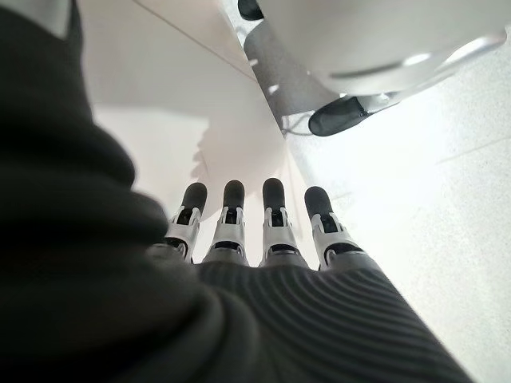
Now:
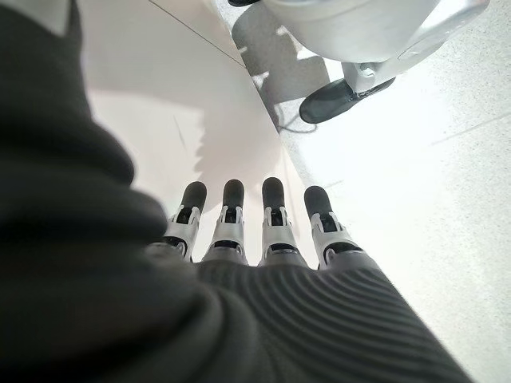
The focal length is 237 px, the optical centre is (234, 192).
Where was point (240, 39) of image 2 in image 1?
[252, 52]
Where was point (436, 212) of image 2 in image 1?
[443, 229]
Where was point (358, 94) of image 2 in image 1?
[369, 112]
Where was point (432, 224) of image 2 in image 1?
[439, 240]
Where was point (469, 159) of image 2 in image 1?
[477, 177]
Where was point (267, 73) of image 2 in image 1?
[277, 86]
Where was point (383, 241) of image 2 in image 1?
[390, 255]
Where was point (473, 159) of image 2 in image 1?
[482, 178]
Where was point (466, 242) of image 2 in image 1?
[473, 259]
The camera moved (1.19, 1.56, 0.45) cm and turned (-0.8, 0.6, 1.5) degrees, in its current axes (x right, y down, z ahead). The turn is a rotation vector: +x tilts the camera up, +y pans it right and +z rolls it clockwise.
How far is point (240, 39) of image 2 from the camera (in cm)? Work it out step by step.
In image 1: (252, 52)
Lens distortion: small
Corrected for the turn = (252, 52) rotated by (0.8, -0.6, -1.5) degrees = (246, 47)
Disparity in y = 47 − 39 = 8 px, too small to triangulate
Depth by eye ≈ 51.9 cm
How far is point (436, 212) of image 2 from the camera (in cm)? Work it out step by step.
In image 1: (443, 229)
Lens distortion: small
Corrected for the turn = (443, 229) rotated by (0.8, -0.6, -1.5) degrees = (439, 220)
Disparity in y = 220 − 212 = 8 px, too small to triangulate
Depth by eye ≈ 47.9 cm
